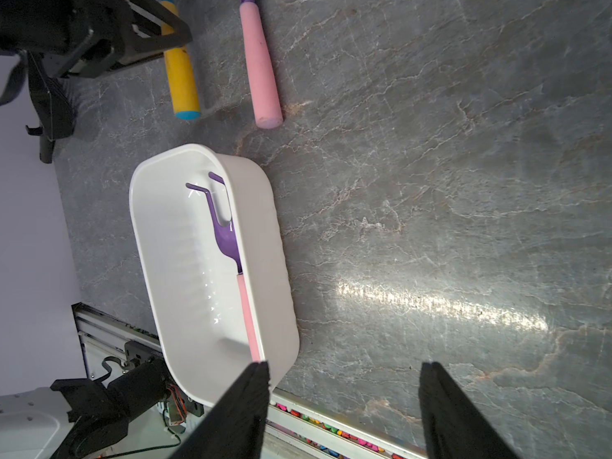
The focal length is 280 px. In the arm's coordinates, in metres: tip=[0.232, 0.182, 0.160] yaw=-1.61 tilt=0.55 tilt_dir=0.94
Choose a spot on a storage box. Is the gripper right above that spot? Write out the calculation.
Storage box: pixel (183, 256)
Spot straight below the gripper: (426, 259)
Error right in the image ~ -0.279 m
Error up in the image ~ -0.029 m
Image right, in the arm's axes = (cos(yaw), sin(yaw)) = (cos(-1.61), sin(-1.61)) = (-0.039, -0.999)
Image up, in the arm's axes = (-sin(yaw), cos(yaw)) = (0.999, -0.039)
Move = error right * image right + error up * image up = -0.279 * (-0.039, -0.999) + (-0.029) * (0.999, -0.039) = (-0.018, 0.280) m
New position = tip + move = (0.232, 0.182) + (-0.018, 0.280) = (0.214, 0.462) m
Distance to move = sqrt((-0.018)**2 + 0.280**2) = 0.281 m
Lined up (within 0.02 m)? 0.281 >= 0.02, so no
